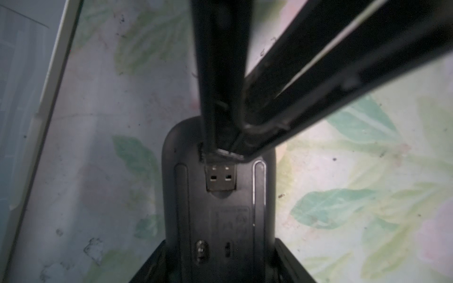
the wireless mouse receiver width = 1.2 cm
